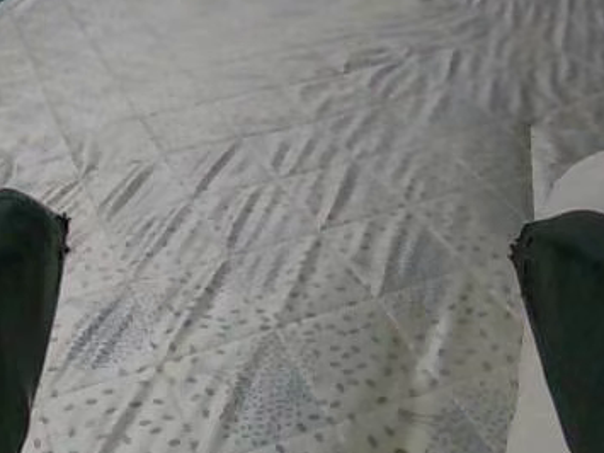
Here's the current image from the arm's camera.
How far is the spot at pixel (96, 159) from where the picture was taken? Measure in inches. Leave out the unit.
30.2
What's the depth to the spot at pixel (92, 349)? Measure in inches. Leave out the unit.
21.8
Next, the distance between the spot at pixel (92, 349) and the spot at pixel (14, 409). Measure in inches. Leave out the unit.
19.6
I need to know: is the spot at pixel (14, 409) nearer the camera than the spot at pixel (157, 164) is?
Yes.
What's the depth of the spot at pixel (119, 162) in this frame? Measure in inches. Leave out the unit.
29.9
